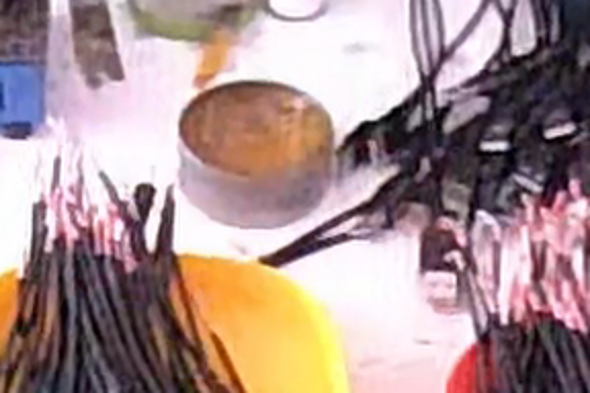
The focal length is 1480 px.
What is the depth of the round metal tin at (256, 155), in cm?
61.4
